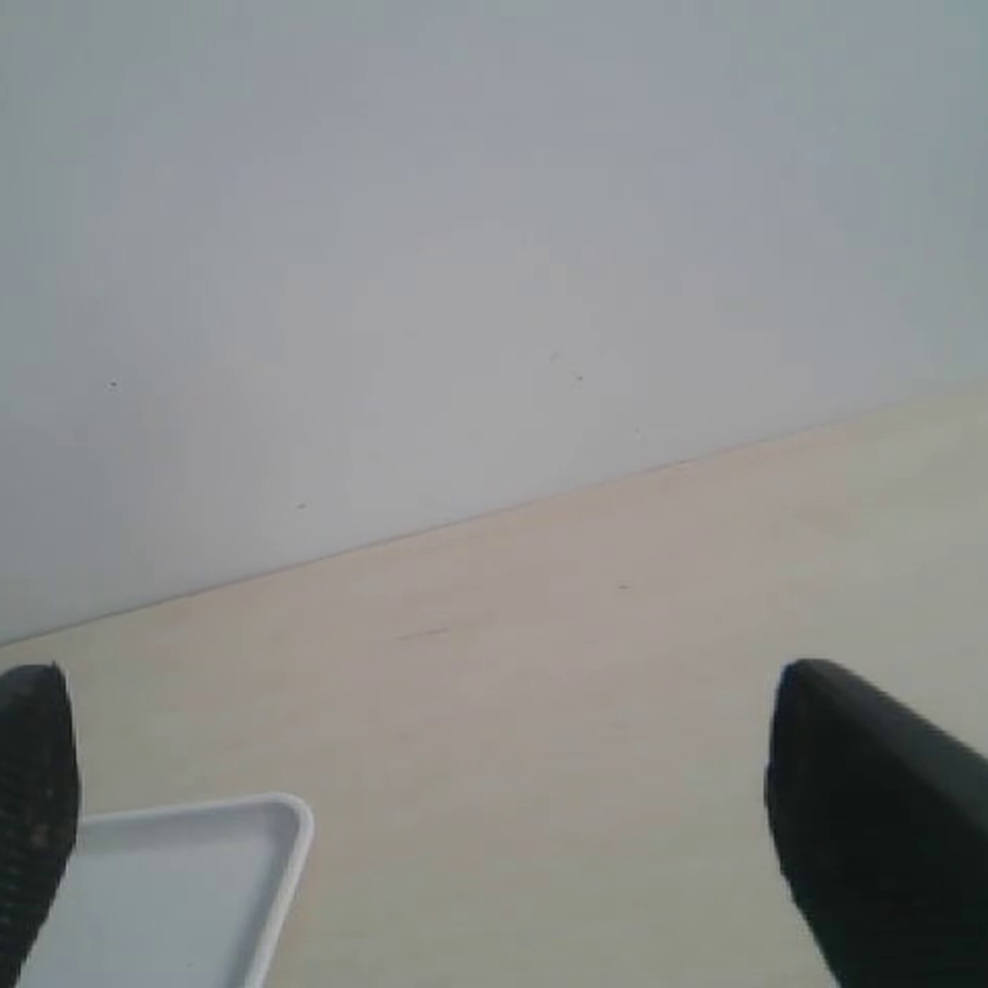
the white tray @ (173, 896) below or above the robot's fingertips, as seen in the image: below
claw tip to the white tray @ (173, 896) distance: 0.38 metres
